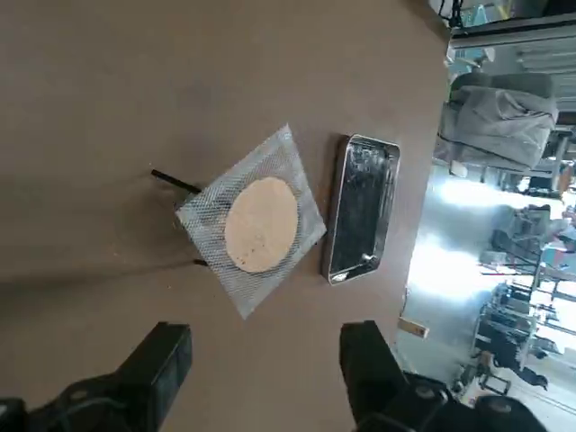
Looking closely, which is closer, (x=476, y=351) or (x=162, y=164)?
(x=162, y=164)

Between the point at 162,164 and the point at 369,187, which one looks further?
the point at 369,187

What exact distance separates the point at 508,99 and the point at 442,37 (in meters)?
0.901

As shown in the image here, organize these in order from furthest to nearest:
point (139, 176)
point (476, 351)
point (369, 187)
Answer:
point (476, 351) → point (369, 187) → point (139, 176)

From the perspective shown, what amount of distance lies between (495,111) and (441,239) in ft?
7.670

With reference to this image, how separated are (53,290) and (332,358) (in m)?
0.554

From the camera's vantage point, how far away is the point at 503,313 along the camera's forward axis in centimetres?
545.9

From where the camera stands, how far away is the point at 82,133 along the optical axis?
0.293 metres

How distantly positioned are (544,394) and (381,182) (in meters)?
6.102

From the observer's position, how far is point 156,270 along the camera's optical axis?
0.371 metres

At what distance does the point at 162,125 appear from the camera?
34.4cm

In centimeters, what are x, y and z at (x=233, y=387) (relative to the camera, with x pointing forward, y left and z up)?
(50.3, 8.3, -24.4)

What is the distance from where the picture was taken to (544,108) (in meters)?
1.466

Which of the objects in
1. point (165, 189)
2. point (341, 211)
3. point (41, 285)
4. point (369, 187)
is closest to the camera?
point (41, 285)

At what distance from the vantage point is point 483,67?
158.4cm

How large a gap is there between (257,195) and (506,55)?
4.664 m

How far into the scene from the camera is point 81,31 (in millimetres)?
277

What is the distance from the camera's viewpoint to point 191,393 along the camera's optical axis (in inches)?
17.48

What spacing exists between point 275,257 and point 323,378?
487 millimetres

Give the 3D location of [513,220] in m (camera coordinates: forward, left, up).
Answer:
(5.129, -3.307, -0.005)

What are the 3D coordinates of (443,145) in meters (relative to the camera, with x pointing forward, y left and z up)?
(1.718, -0.756, 0.369)

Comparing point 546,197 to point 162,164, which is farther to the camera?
point 546,197

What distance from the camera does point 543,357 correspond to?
5.212 metres
